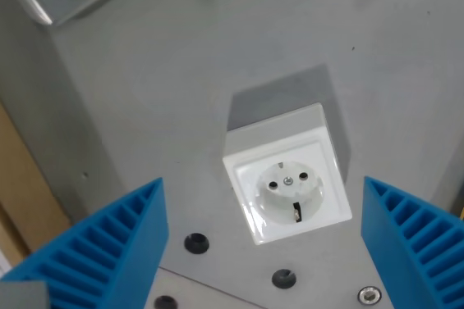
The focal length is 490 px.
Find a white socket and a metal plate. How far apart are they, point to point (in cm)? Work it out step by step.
White socket: pixel (280, 162), depth ≈ 27.9 cm
Metal plate: pixel (420, 61), depth ≈ 30.1 cm
Gap in the image plane ≈ 10.6 cm
Depth gap = 30.1 - 27.9 = 2.2 cm
Distance = √(gap in the image plane² + depth gap²) = √(10.6² + 2.2²) = 10.8 cm
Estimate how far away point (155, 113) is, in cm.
31.7
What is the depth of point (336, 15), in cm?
29.0
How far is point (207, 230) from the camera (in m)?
0.35
